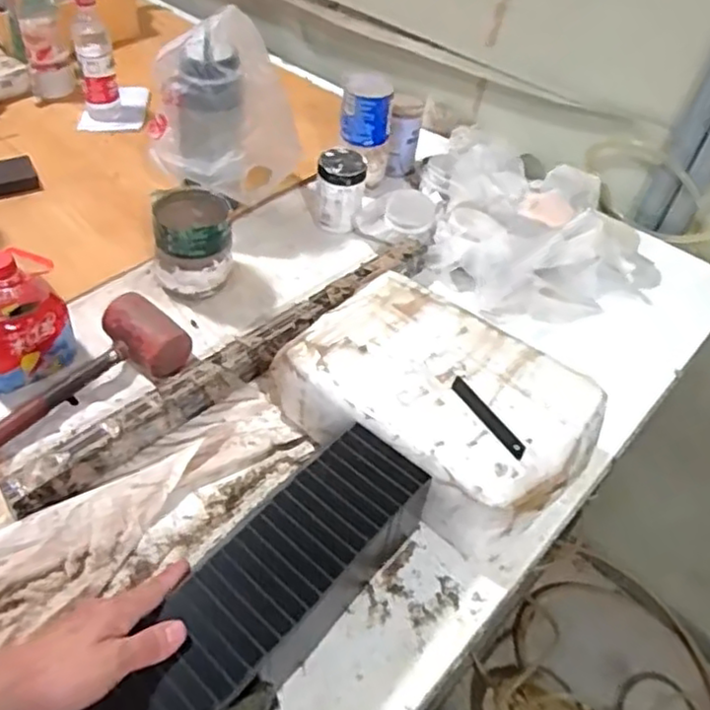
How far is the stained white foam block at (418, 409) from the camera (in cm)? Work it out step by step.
Endpoints: (325, 315), (561, 492)
Physical size: about 31.1 cm
Size in pixels = sqrt((561 - 325)^2 + (492 - 315)^2) = 295 px
Focal length: about 690 px
Distance from the camera = focal length * physical size / size in pixels = 690 * 31.1 / 295 = 72.7 cm
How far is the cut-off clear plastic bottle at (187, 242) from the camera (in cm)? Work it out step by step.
Endpoints: (192, 186), (192, 299)
Physical size: about 14.9 cm
Size in pixels = 299 - 186 = 113 px
Distance from the camera = focal length * physical size / size in pixels = 690 * 14.9 / 113 = 91.0 cm
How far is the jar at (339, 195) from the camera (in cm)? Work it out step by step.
Endpoints: (344, 147), (334, 233)
Physical size: about 12.9 cm
Size in pixels = sqrt((344 - 334)^2 + (233 - 147)^2) = 87 px
Distance from the camera = focal length * physical size / size in pixels = 690 * 12.9 / 87 = 102.3 cm
